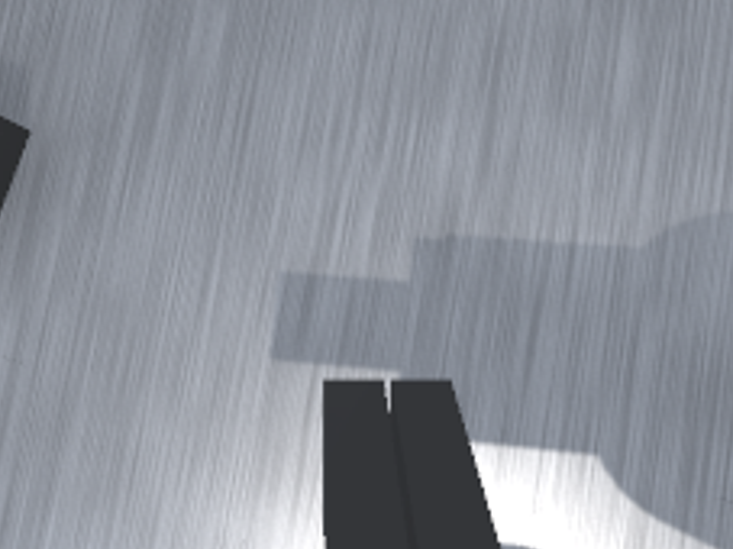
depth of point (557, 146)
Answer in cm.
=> 20.4
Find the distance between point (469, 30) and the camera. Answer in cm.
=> 21.0
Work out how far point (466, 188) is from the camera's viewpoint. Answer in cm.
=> 20.6
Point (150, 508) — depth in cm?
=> 21.1
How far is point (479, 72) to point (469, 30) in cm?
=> 1.1
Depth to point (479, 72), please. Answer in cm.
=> 20.9
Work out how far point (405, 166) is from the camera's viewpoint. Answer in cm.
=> 20.9
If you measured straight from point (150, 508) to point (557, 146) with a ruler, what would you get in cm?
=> 12.6
